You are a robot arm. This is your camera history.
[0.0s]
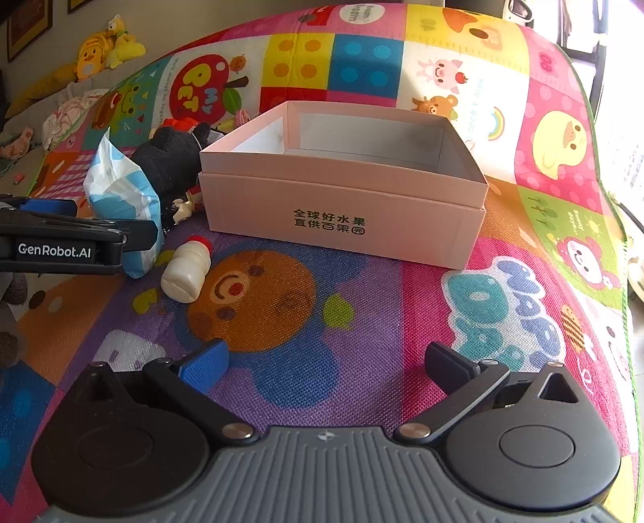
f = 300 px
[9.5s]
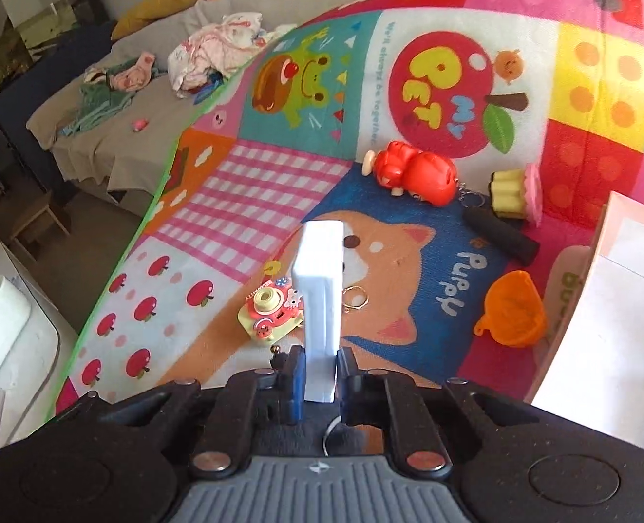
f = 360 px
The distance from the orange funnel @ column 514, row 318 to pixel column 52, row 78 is 96.7 inches.
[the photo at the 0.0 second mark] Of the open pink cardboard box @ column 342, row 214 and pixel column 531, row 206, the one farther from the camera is pixel column 531, row 206.
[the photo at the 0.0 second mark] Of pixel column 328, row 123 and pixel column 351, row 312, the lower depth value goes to pixel column 351, row 312.
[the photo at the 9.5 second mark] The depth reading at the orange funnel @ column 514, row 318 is 8.6 inches.
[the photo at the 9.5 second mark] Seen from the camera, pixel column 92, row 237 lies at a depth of 59.8 inches.
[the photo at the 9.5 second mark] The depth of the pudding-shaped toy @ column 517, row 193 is 10.6 inches.
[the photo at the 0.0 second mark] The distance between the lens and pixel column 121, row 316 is 6.5 inches.
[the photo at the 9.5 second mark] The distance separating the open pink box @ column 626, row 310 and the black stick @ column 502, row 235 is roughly 5.0 inches.
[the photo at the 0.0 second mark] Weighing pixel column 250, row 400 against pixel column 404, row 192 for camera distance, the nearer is pixel column 250, row 400.
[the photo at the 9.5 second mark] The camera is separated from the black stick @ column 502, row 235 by 10.9 inches.
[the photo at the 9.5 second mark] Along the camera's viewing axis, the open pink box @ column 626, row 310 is 8.1 inches out.
